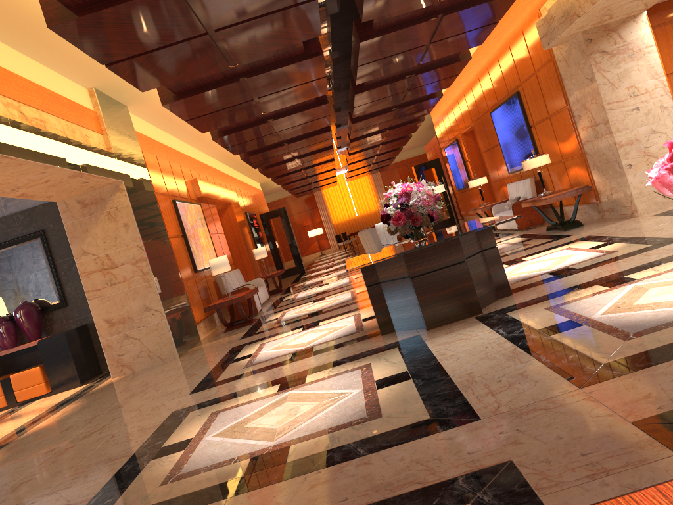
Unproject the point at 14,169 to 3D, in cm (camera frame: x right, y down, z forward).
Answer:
(-341, -63, 618)

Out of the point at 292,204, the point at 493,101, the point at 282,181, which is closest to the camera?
the point at 493,101

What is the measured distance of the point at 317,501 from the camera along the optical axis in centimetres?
253

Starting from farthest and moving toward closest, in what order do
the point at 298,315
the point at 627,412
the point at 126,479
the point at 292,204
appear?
the point at 292,204 > the point at 298,315 > the point at 126,479 > the point at 627,412

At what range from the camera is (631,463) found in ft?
6.74

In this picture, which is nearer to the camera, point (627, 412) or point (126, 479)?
point (627, 412)

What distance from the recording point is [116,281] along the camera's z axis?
858 centimetres

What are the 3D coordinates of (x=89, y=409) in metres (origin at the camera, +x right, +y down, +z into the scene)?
(-2.80, 2.05, 6.60)

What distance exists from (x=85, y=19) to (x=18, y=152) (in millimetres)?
1929

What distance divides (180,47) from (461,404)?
438 centimetres

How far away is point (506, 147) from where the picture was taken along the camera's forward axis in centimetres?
1268

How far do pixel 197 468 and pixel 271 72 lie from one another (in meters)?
5.27

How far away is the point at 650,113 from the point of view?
8.19m

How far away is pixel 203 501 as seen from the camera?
2.93m

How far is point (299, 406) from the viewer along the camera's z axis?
13.4ft

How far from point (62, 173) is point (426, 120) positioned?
17.9m

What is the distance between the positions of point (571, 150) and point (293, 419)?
7.57 meters

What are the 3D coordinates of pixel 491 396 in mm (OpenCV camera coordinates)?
(830, 896, 3125)

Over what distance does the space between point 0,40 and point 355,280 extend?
7.62 metres

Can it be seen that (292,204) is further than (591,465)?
Yes

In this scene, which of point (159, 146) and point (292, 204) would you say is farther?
point (292, 204)

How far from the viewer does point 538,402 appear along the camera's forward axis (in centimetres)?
285

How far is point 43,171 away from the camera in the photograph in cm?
661
